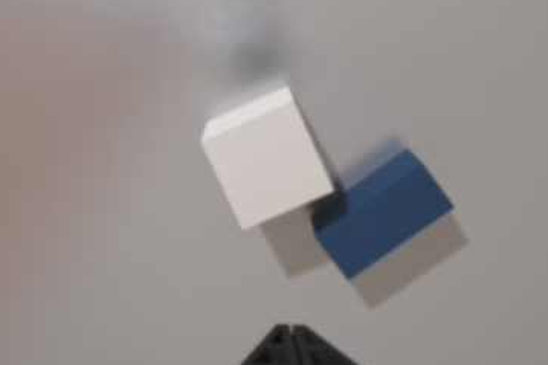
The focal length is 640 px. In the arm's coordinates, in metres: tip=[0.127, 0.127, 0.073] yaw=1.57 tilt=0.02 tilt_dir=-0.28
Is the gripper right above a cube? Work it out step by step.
Cube: at (264, 158)
Spot straight below the gripper: (267, 139)
Gap right in the image ≈ -0.001 m
Gap up in the image ≈ -0.009 m
Image right, in the arm's axes = (cos(yaw), sin(yaw)) = (cos(1.57), sin(1.57)) = (0.001, 1.000)
Image up, in the arm's axes = (-sin(yaw), cos(yaw)) = (-1.000, 0.001)
Move = gap right * image right + gap up * image up = -0.001 * (0.001, 1.000) + (-0.009) * (-1.000, 0.001) = (0.009, -0.001) m
Target = tip + move = (0.127, 0.127) + (0.009, -0.001) = (0.136, 0.126) m
Length of the move = sqrt(0.009^2 + (-0.001)^2) = 0.009 m
Lined up (within 0.02 m)? 0.009 < 0.02, so yes
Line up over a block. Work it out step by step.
Block: at (379, 214)
Spot straight below the gripper: (267, 139)
Gap right in the image ≈ 0.056 m
Gap up in the image ≈ -0.040 m
Image right, in the arm's axes = (cos(yaw), sin(yaw)) = (cos(1.57), sin(1.57)) = (0.001, 1.000)
Image up, in the arm's axes = (-sin(yaw), cos(yaw)) = (-1.000, 0.001)
Move = gap right * image right + gap up * image up = 0.056 * (0.001, 1.000) + (-0.040) * (-1.000, 0.001) = (0.040, 0.056) m
Target = tip + move = (0.127, 0.127) + (0.040, 0.056) = (0.167, 0.183) m
Length of the move = sqrt(0.040^2 + 0.056^2) = 0.069 m
Lined up already (within 0.02 m)? 0.069 >= 0.02, so no
